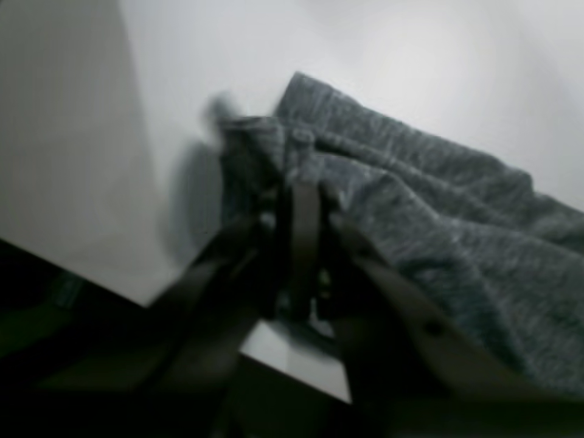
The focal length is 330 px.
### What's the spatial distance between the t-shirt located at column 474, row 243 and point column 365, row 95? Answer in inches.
About 3.8 inches apart.

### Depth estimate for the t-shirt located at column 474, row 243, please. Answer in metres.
About 0.163 metres from the camera.

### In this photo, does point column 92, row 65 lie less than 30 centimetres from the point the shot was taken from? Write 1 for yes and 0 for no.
1

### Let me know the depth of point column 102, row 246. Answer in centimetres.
The depth is 19.1 centimetres.

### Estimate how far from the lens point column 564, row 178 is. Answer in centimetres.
It's about 18.5 centimetres away.

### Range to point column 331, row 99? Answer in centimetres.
Looks like 16.3 centimetres.

